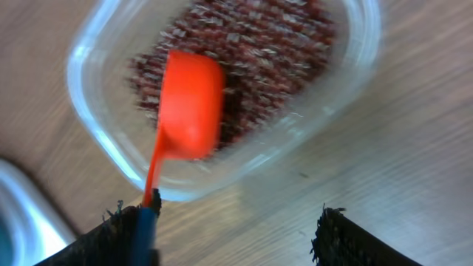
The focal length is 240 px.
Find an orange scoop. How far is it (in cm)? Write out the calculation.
Pixel: (191, 102)
Endpoints: (158, 128), (217, 138)
Span in pixels = √((217 − 158)² + (138 − 128)²) = 60 px
Actual span ≈ 3.5 cm
Depth = focal length × actual span ÷ span in pixels = 240 × 3.5 ÷ 60 = 14.0 cm
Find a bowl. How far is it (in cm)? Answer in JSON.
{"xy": [126, 22], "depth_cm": 13.5}
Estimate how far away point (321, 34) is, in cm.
13.7
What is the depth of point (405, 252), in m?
0.188
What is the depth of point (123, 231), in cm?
7.3
